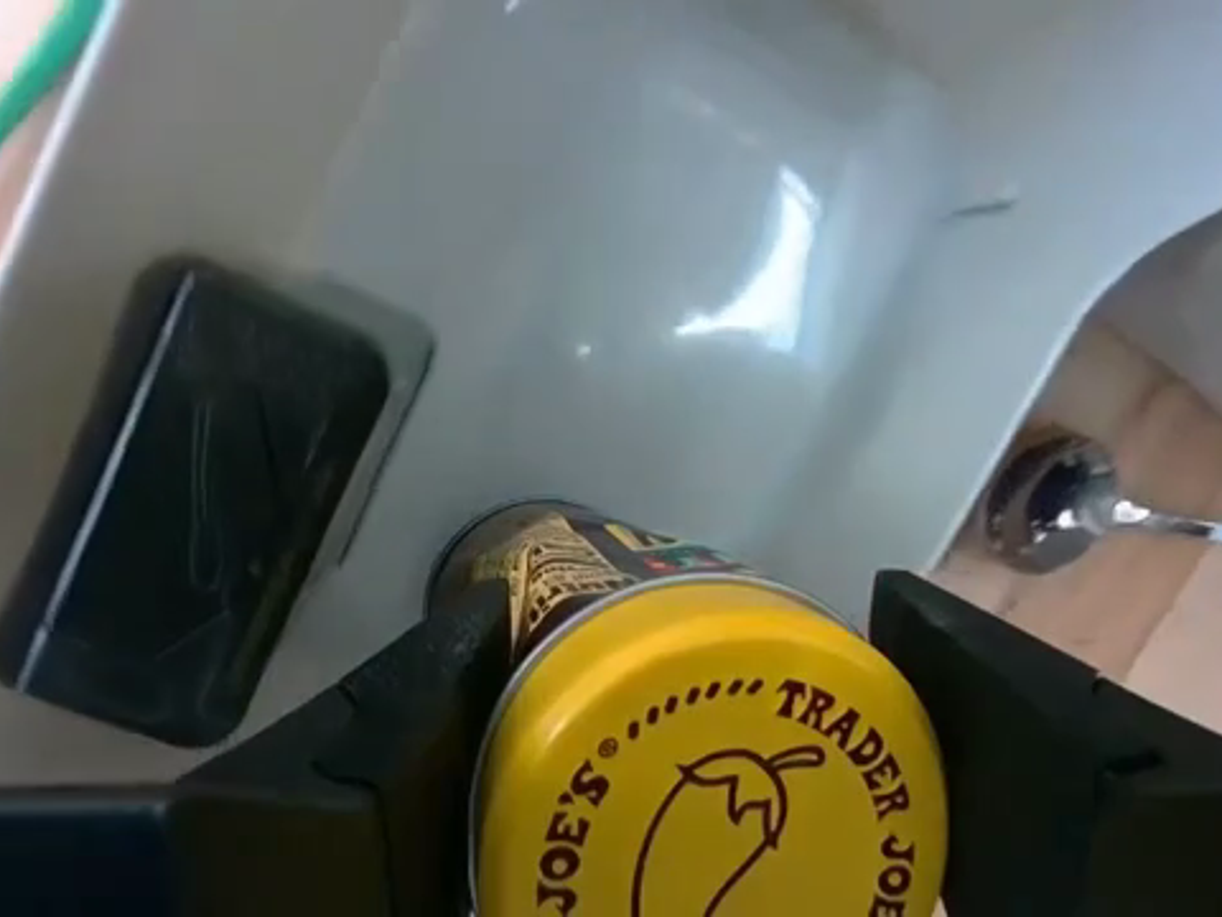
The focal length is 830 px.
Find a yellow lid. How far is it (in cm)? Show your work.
Pixel: (714, 775)
Opposite edges: (490, 748), (935, 748)
Apparent size = 935 - 490 = 445 px
Actual size: about 4.3 cm
Depth = focal length * actual size / apparent size = 830 * 4.3 / 445 = 8.0 cm
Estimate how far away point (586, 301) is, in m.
0.179
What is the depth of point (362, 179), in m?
0.168
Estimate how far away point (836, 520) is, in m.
0.171
